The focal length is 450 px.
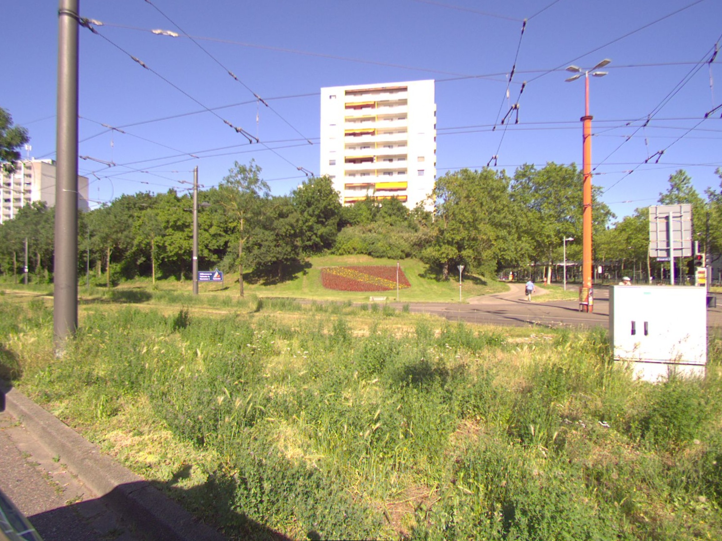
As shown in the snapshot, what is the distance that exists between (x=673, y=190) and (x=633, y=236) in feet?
40.3

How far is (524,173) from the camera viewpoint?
73.7 metres

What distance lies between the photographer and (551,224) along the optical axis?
7584 centimetres

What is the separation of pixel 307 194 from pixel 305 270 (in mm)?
8687

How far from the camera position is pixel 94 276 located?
7145cm

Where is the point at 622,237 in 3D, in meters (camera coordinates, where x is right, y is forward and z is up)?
(44.65, 78.35, 5.47)

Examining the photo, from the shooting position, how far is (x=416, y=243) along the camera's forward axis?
5398 cm

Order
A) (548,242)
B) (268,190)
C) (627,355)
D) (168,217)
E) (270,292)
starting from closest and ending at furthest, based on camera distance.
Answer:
(627,355)
(268,190)
(270,292)
(168,217)
(548,242)

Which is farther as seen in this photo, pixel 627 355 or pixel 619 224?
pixel 619 224

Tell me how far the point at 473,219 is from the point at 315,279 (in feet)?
56.9

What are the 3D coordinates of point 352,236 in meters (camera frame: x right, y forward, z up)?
(-1.12, 55.17, 4.04)

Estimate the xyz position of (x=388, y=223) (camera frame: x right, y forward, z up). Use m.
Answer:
(3.50, 58.84, 5.91)

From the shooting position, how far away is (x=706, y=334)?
21.0 feet

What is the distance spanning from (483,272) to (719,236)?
1698 inches

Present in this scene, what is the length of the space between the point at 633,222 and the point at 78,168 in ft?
243

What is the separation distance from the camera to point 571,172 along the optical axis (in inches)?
2753

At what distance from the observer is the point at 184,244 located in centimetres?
5072

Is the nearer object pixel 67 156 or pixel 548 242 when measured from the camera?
pixel 67 156

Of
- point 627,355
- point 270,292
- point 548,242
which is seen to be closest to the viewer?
point 627,355

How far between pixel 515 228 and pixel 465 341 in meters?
66.3

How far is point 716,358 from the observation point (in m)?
6.39

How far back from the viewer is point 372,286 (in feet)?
146

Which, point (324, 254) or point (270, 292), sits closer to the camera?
point (270, 292)
